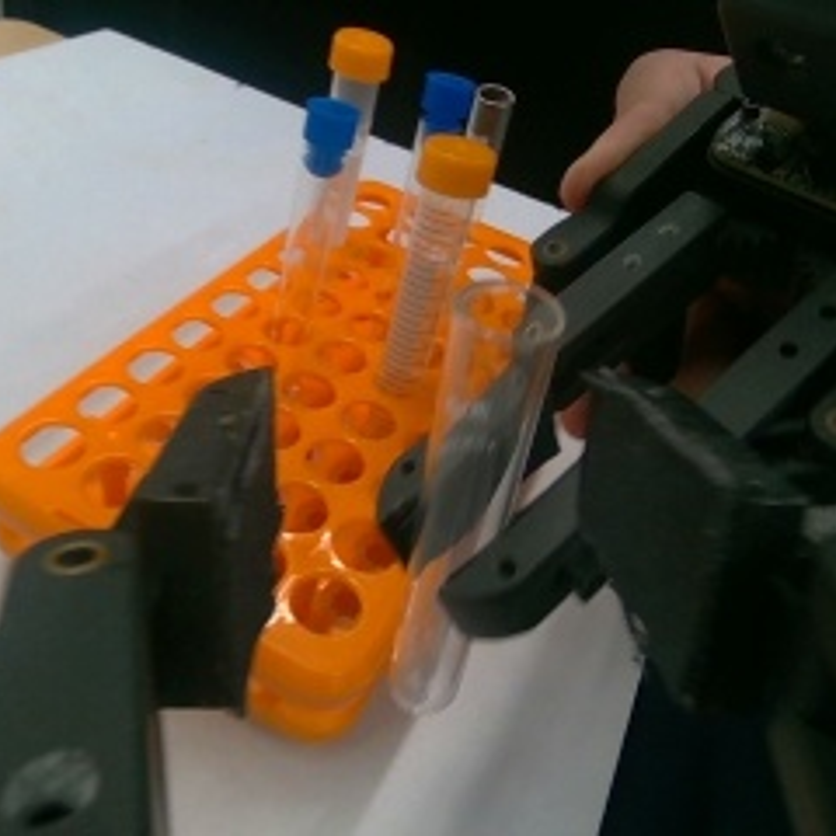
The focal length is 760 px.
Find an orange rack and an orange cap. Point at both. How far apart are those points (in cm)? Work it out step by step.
Orange rack: at (60, 465), depth ≈ 20.9 cm
Orange cap: at (461, 161), depth ≈ 20.4 cm
Offset in the image plane ≈ 13.8 cm
Depth offset = 20.9 − 20.4 = 0.5 cm
Distance = √(offset in the image plane² + depth offset²) = √(13.8² + 0.5²) = 13.8 cm
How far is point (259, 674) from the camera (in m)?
0.183
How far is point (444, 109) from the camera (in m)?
0.247
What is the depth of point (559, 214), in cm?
48.2
